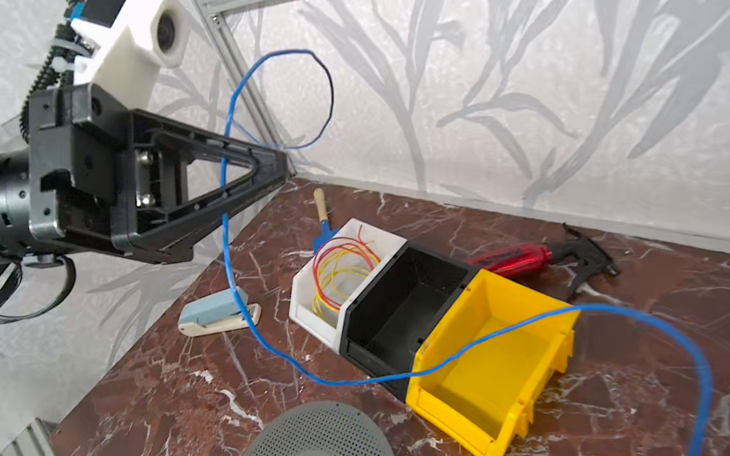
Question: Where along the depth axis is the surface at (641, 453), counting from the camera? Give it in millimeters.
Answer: Approximately 416mm.

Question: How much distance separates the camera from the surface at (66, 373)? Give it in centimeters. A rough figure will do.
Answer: The surface at (66, 373) sits about 73cm away.

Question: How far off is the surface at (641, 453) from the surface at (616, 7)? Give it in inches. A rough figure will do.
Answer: Just about 17in.

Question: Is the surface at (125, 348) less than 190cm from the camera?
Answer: Yes

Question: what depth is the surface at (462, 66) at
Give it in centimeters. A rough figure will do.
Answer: Maybe 63cm.

